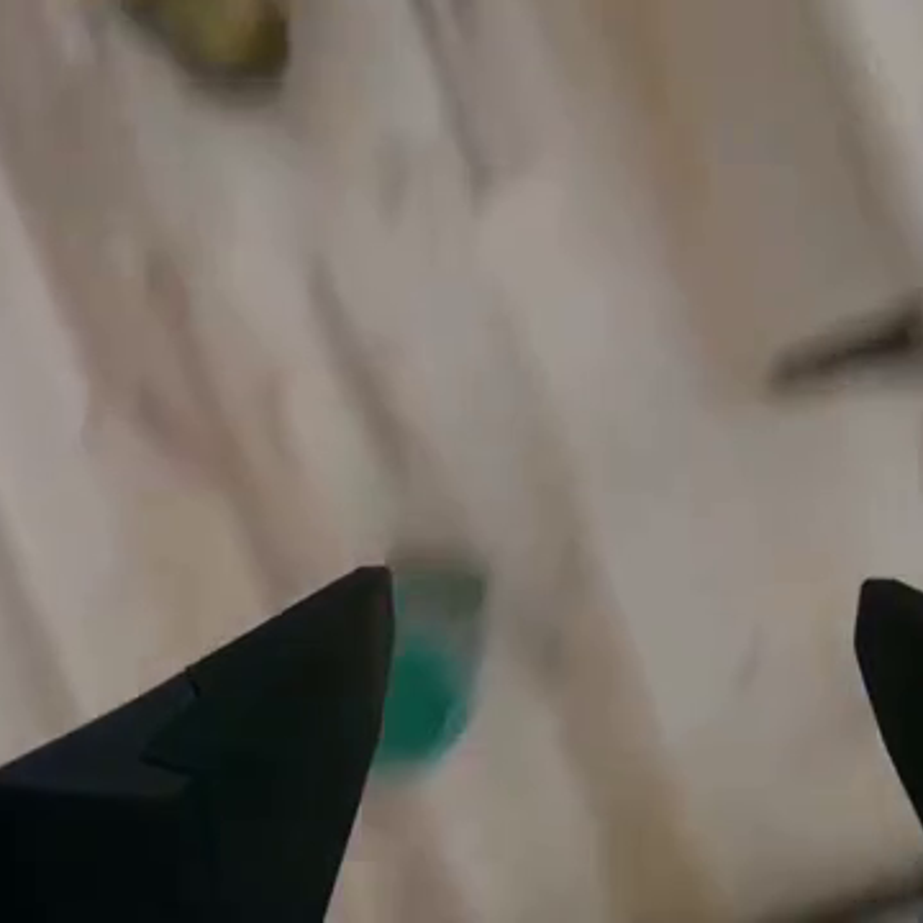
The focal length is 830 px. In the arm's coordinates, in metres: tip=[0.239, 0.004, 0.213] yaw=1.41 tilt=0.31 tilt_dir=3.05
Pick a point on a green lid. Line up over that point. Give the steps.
Green lid: pixel (424, 678)
Where the gripper would land: (593, 488)
Offset right in the image ≈ -0.049 m
Offset up in the image ≈ -0.044 m
Image right, in the arm's axes = (cos(yaw), sin(yaw)) = (cos(1.41), sin(1.41)) = (0.160, 0.987)
Image up, in the arm's axes = (-sin(yaw), cos(yaw)) = (-0.987, 0.160)
Move = offset right × image right + offset up × image up = -0.049 × (0.160, 0.987) + (-0.044) × (-0.987, 0.160) = (0.036, -0.055) m
Target = tip + move = (0.239, 0.004) + (0.036, -0.055) = (0.275, -0.051) m
Length of the move = √(0.036² + (-0.055)²) = 0.066 m
Already lined up (within 0.02 m)? 0.066 ≥ 0.02, so no
